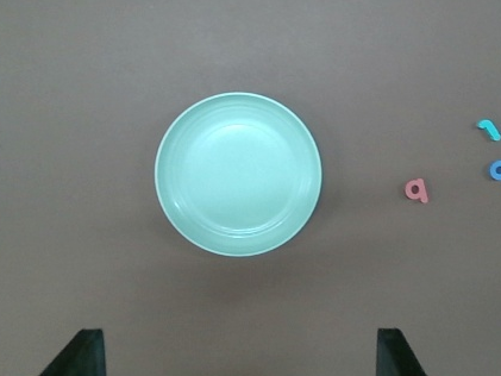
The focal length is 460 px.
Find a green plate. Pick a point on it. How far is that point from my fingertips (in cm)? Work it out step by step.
Where the fingertips would meet: pixel (242, 339), depth ≈ 16.4 cm
Green plate: pixel (237, 170), depth ≈ 56.9 cm
Forward = object depth − fingertip depth = 56.9 − 16.4 = 40.5 cm
Right of the fingertips ≈ -3.1 cm
Down from the fingertips ≈ -5.5 cm
Total distance = √(forward² + right² + down²) = √(40.5² + (-3.1)² + (-5.5)²) = 41.0 cm
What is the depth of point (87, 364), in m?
0.137
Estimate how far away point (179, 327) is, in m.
0.597
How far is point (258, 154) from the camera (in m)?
0.567
